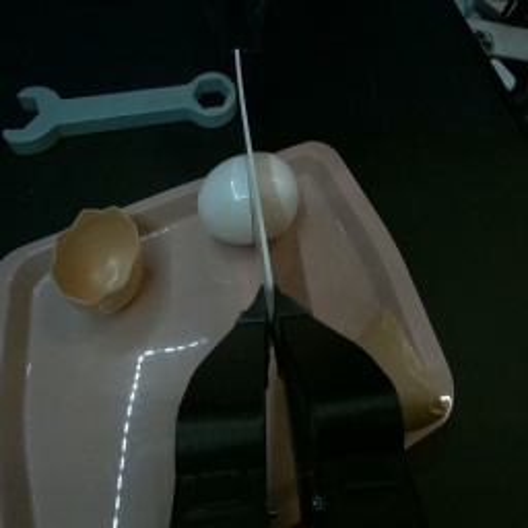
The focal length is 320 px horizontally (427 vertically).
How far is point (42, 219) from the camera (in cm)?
19.2
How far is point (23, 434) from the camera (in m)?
0.150
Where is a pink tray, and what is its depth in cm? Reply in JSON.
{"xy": [89, 405], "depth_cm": 15.7}
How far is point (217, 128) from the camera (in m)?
0.223
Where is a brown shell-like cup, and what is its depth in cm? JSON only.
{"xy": [97, 265], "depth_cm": 17.5}
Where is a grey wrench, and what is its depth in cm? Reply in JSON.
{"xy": [58, 118], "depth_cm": 21.0}
